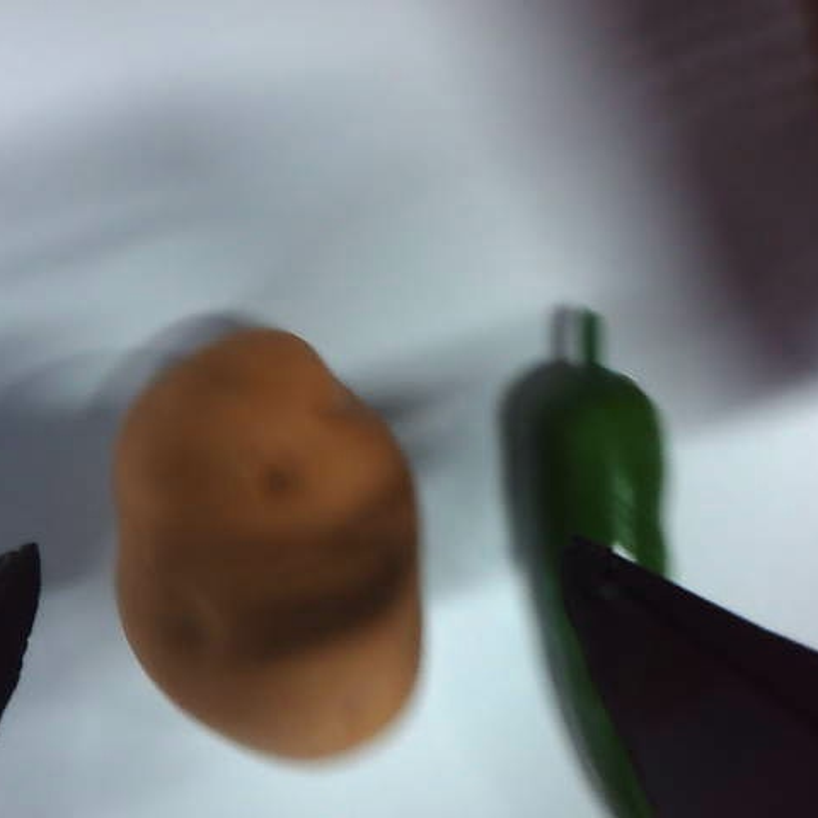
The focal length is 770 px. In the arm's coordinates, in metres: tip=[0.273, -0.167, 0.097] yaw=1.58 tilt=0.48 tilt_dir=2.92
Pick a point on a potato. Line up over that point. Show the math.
Potato: pixel (266, 539)
Spot straight below the gripper: (292, 557)
Offset right in the image ~ -0.005 m
Offset up in the image ~ 0.004 m
Image right, in the arm's axes = (cos(yaw), sin(yaw)) = (cos(1.58), sin(1.58)) = (-0.009, 1.000)
Image up, in the arm's axes = (-sin(yaw), cos(yaw)) = (-1.000, -0.009)
Move = offset right * image right + offset up * image up = -0.005 * (-0.009, 1.000) + 0.004 * (-1.000, -0.009) = (-0.004, -0.005) m
Target = tip + move = (0.273, -0.167) + (-0.004, -0.005) = (0.269, -0.172) m
Distance to move = sqrt((-0.004)**2 + (-0.005)**2) = 0.006 m
Lined up before moving (within 0.02 m)? 0.006 < 0.02, so yes
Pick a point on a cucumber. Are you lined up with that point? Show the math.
Cucumber: pixel (605, 493)
Spot straight below the gripper: (292, 557)
Offset right in the image ~ 0.081 m
Offset up in the image ~ 0.012 m
Image right, in the arm's axes = (cos(yaw), sin(yaw)) = (cos(1.58), sin(1.58)) = (-0.009, 1.000)
Image up, in the arm's axes = (-sin(yaw), cos(yaw)) = (-1.000, -0.009)
Move = offset right * image right + offset up * image up = 0.081 * (-0.009, 1.000) + 0.012 * (-1.000, -0.009) = (-0.013, 0.081) m
Target = tip + move = (0.273, -0.167) + (-0.013, 0.081) = (0.260, -0.086) m
Distance to move = sqrt((-0.013)**2 + 0.081**2) = 0.082 m
Lined up (within 0.02 m)? 0.082 >= 0.02, so no
